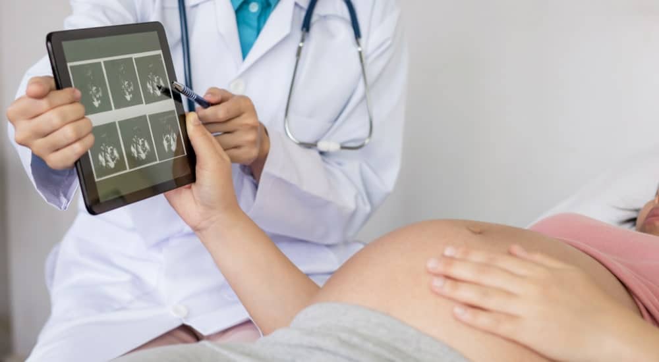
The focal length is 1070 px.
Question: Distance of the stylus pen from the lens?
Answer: 1.217 meters

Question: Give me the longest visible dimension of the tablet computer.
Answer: 0.191 meters

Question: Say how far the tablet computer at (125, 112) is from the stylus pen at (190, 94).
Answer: 0.083 meters

